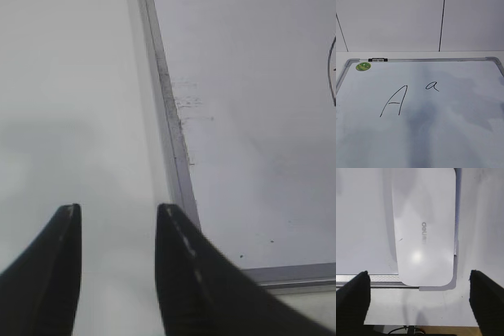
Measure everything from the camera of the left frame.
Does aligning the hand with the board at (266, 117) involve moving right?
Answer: yes
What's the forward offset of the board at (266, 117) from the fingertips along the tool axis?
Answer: About 26.6 cm along the axis.
